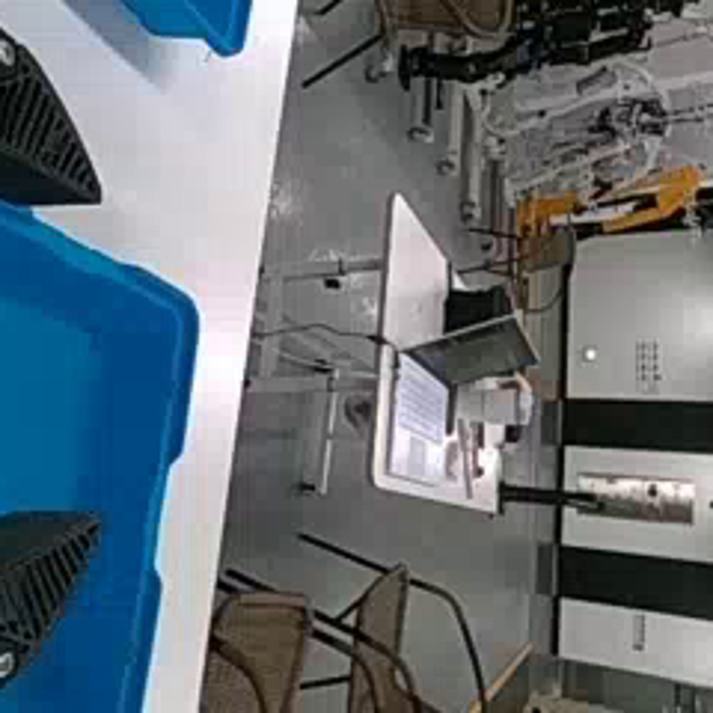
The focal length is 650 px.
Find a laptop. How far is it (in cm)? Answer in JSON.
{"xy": [479, 352], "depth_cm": 136.5}
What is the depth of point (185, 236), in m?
0.60
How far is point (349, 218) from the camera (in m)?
2.83
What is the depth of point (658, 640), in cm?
846.5
